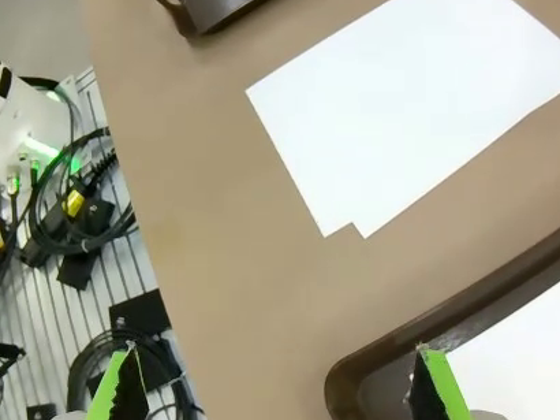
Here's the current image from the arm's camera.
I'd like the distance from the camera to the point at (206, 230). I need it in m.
0.52 m
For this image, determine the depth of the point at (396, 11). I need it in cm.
52 cm
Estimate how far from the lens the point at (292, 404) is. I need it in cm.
42 cm
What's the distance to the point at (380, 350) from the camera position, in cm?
39 cm
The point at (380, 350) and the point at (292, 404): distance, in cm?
10 cm
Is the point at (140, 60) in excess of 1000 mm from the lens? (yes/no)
no
